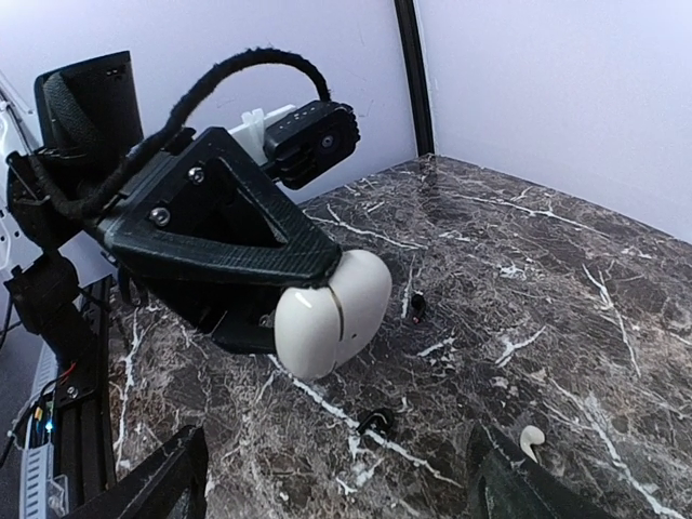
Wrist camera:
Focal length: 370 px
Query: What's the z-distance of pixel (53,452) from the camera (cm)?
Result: About 27.1 centimetres.
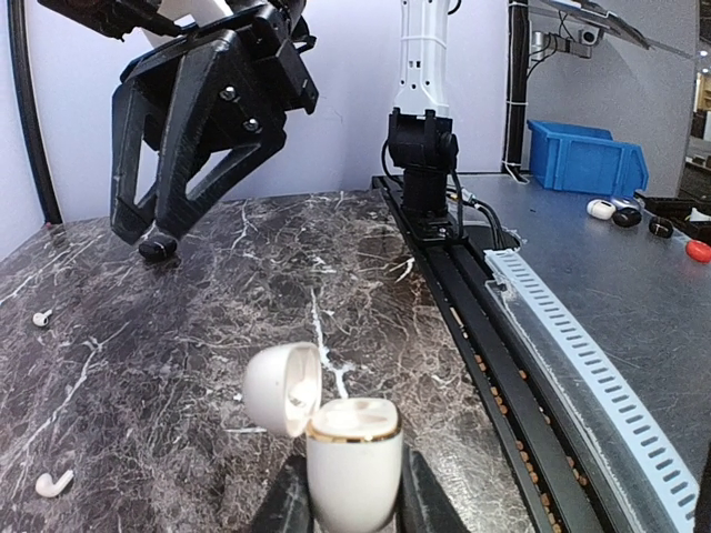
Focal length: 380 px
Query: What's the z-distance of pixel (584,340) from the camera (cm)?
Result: About 28.8 centimetres.
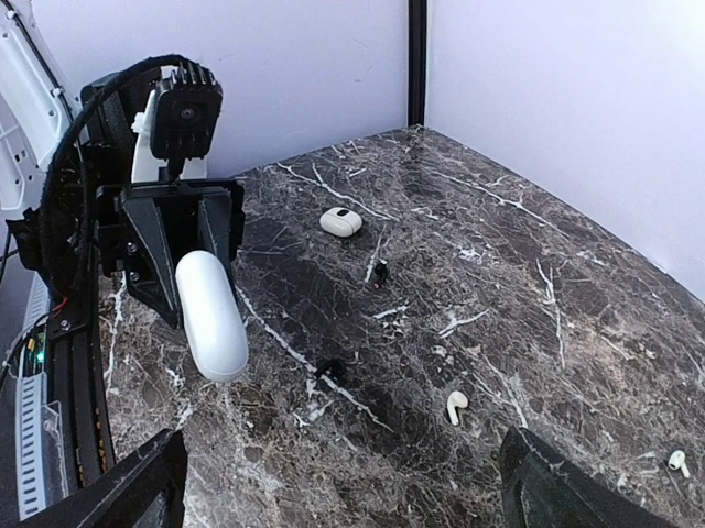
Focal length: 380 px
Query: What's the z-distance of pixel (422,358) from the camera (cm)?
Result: About 35.4 centimetres.
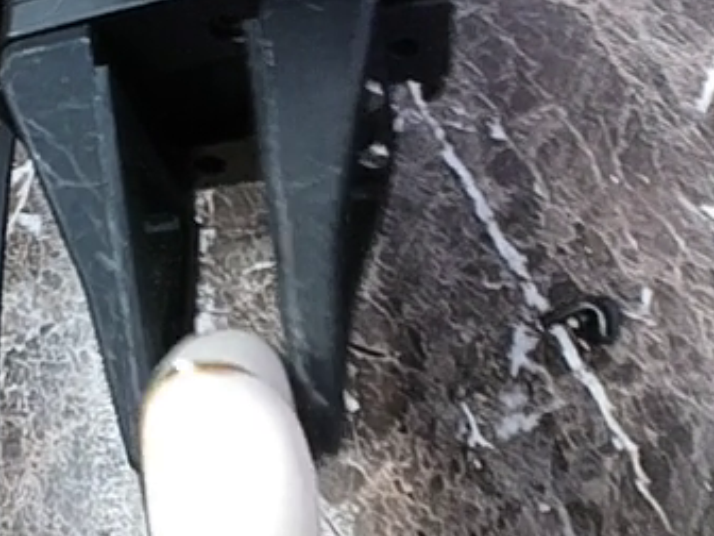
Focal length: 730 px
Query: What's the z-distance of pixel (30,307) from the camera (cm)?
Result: About 27.5 centimetres.
